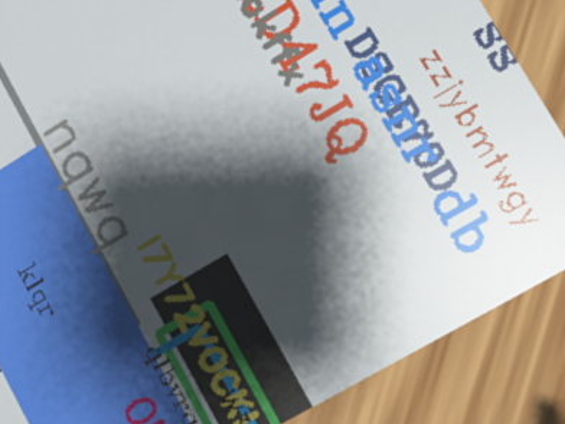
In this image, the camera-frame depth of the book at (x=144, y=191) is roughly 127 mm.
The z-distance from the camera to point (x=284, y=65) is 125 mm.
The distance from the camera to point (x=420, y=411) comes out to 140 mm.
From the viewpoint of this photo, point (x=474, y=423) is 138 mm away.
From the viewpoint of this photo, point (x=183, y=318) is 124 mm away.
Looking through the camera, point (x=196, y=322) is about 124 mm away.
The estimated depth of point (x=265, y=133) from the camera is 125 mm.
